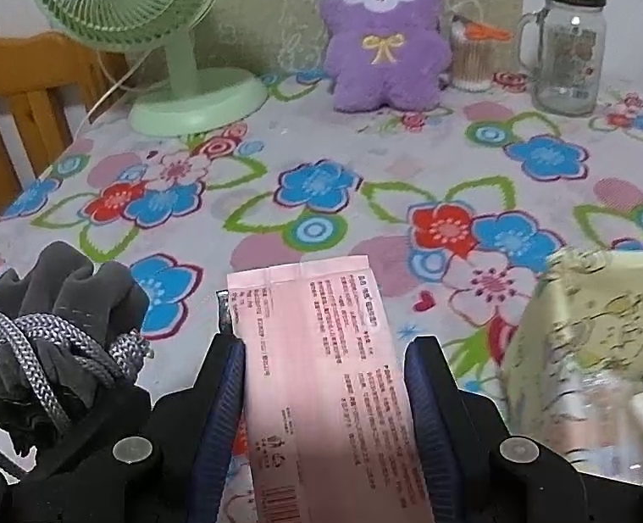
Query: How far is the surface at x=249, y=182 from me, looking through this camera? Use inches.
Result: Around 18 inches.
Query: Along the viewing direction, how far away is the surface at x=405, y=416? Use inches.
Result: Around 4 inches.
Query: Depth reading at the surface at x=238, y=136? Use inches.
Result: Around 21 inches.
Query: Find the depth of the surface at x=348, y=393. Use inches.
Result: Around 5 inches.
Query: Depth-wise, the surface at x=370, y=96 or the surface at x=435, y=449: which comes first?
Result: The surface at x=435, y=449.
